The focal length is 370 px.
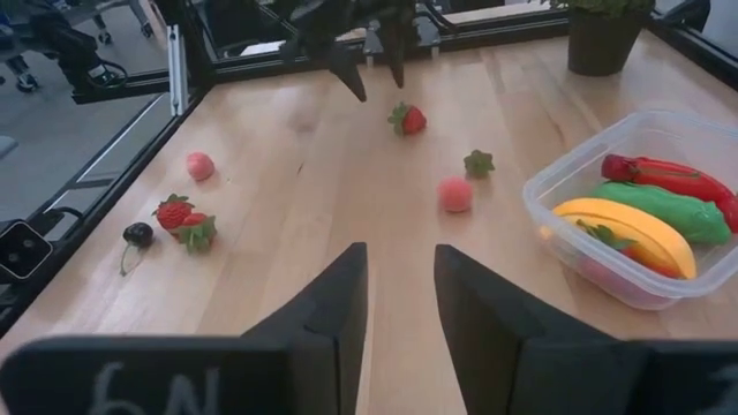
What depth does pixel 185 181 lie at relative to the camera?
1.517ft

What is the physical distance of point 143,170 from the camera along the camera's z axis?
1.651 feet

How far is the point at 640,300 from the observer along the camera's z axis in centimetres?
23.7

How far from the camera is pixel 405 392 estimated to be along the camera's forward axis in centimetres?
23.2

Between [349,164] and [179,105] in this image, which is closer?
[349,164]

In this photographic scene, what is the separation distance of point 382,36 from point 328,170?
0.15 m

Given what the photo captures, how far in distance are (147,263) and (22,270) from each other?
0.374 feet

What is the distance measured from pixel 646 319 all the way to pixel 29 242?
52.9 centimetres

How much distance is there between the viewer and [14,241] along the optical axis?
35.0cm

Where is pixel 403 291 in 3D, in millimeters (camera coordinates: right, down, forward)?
(28, 65, 288)

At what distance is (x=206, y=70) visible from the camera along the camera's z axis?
0.68m

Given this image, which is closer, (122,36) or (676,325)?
(676,325)

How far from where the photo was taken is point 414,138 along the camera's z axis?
0.44 metres

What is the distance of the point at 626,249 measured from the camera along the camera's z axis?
0.25 m

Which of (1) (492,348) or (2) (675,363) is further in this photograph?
(1) (492,348)

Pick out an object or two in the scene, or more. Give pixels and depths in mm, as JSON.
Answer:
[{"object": "red pepper", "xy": [668, 176], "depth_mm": 289}, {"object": "yellow banana", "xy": [624, 231], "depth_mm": 255}, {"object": "green leafy cap", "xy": [406, 118], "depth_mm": 440}]

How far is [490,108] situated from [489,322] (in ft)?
1.44

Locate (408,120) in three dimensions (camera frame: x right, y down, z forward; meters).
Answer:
(0.050, -0.102, 0.440)
